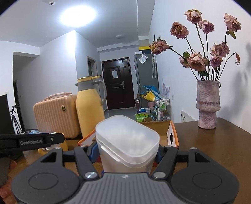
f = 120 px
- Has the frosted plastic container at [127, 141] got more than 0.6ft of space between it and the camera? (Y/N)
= N
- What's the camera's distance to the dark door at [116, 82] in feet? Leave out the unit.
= 15.8
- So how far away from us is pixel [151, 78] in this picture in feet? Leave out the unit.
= 9.8
